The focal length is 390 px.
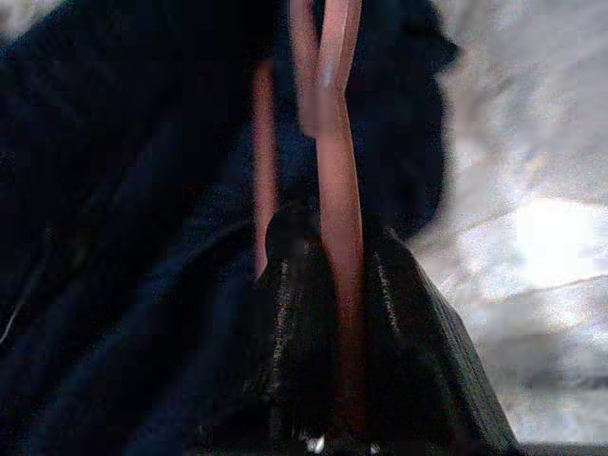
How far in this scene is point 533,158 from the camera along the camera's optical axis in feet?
2.272

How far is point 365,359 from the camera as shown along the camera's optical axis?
2.46 inches

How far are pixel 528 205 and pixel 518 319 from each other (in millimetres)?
202

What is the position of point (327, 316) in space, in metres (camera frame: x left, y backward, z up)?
(-0.004, -0.063, -0.015)

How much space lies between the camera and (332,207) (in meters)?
0.075

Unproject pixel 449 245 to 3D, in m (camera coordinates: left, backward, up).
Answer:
(-0.297, -0.785, -0.046)

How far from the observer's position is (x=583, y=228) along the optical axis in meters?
0.618

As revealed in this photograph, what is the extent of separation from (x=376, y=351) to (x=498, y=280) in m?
0.732

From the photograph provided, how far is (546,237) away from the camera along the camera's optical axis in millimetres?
655

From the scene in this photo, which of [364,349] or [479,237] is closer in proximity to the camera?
[364,349]

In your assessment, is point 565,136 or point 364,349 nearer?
point 364,349

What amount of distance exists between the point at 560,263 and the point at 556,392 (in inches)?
8.09

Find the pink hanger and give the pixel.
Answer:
[329, 142]

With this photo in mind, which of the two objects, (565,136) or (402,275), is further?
(565,136)

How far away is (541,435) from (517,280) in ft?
0.808

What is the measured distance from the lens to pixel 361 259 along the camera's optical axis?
0.071 meters

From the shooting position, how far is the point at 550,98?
27.37 inches

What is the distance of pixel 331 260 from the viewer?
6.9 cm
